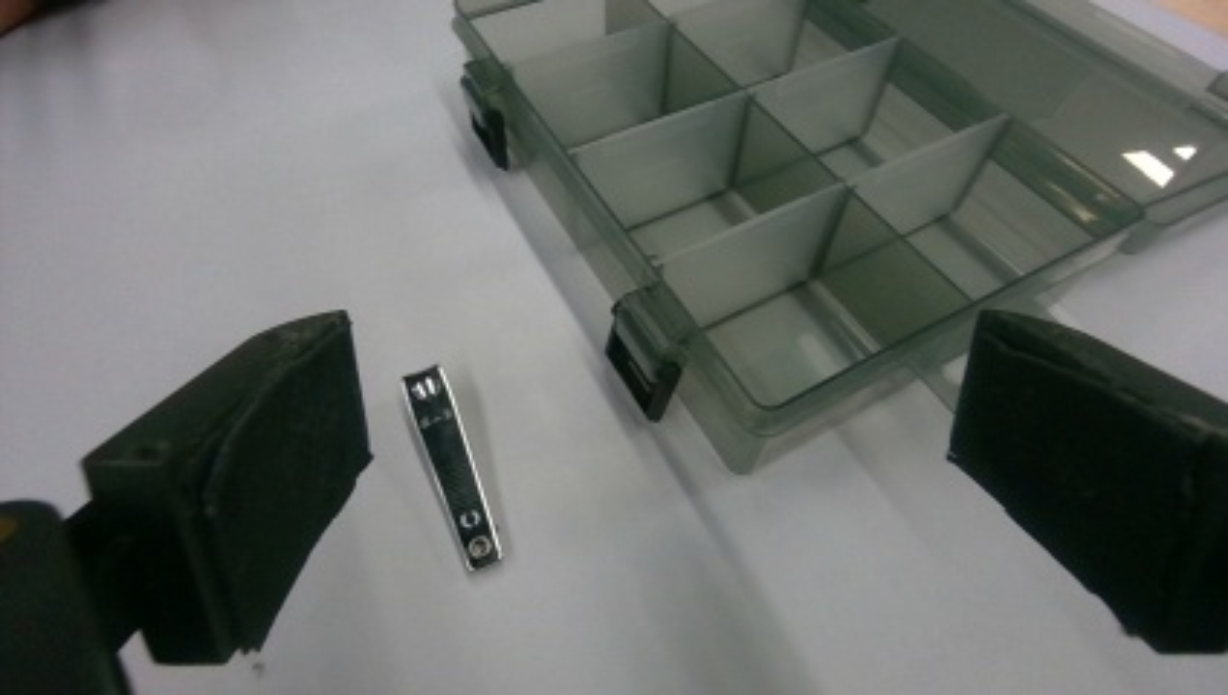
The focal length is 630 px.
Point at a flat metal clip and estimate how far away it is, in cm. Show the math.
Position in the image: (453, 467)
Opposite edges: (419, 370), (484, 566)
Size in pixels = sqrt((484 - 419)^2 + (566 - 370)^2) = 206 px
True size ≈ 5.5 cm
Distance from the camera = focal length * true size / size in pixels = 630 * 5.5 / 206 = 16.8 cm
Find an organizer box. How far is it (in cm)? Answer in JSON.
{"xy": [809, 218], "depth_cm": 17.7}
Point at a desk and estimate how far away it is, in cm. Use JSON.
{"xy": [218, 175], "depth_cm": 24.0}
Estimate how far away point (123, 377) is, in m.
0.189
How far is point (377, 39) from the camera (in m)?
0.291
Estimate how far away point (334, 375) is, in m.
0.082
